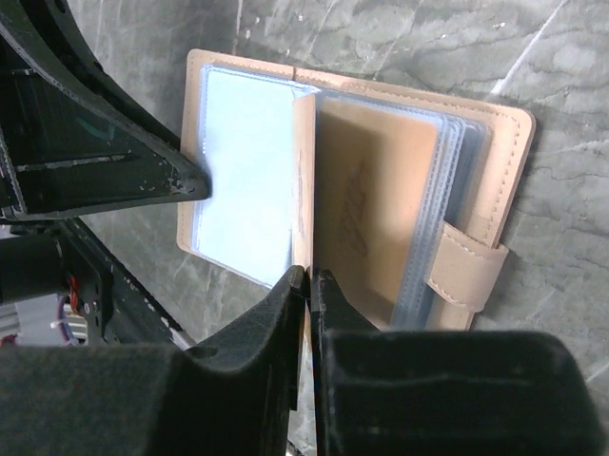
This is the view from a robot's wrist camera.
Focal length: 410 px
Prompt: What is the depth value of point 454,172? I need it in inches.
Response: Its depth is about 4.7 inches.

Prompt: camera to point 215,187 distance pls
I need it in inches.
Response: Estimated at 8.4 inches.

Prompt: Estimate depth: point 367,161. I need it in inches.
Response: Close to 5.5 inches.

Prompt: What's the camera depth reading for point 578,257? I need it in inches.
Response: Close to 4.5 inches.

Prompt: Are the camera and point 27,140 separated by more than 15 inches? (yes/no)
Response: no

